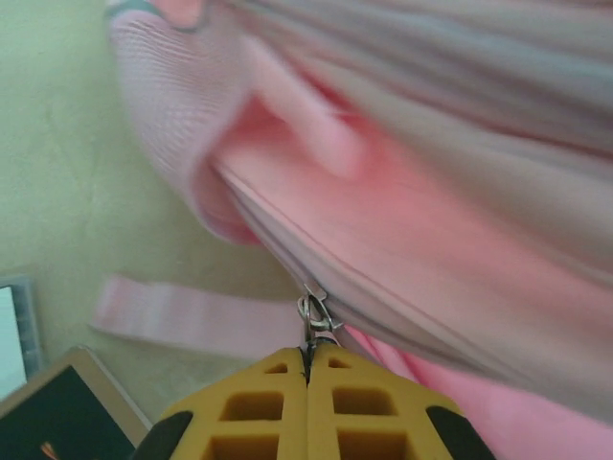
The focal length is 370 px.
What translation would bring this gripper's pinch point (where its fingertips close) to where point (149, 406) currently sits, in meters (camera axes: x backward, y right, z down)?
(-0.075, -0.071, 0.048)

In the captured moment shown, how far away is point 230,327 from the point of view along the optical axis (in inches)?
7.41

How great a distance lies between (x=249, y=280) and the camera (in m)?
0.198

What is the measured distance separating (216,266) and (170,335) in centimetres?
4.0

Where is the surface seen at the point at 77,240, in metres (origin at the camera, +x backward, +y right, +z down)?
(-0.188, -0.115, 0.006)

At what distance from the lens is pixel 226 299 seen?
19.2cm

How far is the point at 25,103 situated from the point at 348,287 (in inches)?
8.73

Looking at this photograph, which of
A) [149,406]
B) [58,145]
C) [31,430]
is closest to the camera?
[31,430]

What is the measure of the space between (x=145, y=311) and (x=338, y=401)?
14.0cm

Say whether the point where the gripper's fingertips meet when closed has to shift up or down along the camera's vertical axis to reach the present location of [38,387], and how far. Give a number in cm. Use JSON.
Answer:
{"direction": "down", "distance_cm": 2.5}

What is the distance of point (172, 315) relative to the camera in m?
0.185

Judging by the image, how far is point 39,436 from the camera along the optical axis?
132mm

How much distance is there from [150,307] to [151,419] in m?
0.051

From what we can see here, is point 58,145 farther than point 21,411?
Yes

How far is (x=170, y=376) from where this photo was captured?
0.175 metres

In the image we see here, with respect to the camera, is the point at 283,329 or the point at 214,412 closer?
the point at 214,412

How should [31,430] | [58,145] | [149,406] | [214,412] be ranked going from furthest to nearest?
[58,145]
[149,406]
[31,430]
[214,412]

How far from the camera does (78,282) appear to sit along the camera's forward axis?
18.1 centimetres

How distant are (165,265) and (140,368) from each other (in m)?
0.050

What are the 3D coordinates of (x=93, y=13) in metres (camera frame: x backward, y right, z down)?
(-0.239, -0.135, -0.138)

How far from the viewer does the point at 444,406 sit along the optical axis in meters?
0.063

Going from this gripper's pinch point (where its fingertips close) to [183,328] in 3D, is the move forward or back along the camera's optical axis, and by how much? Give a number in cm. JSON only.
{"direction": "forward", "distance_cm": 9.0}

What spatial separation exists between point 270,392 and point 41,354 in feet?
0.481

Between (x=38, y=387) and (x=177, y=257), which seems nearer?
(x=38, y=387)

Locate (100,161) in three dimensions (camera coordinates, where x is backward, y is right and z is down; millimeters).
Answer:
(-205, -112, -37)

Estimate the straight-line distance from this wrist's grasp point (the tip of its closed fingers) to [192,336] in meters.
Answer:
0.107

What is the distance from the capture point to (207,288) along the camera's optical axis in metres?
0.192
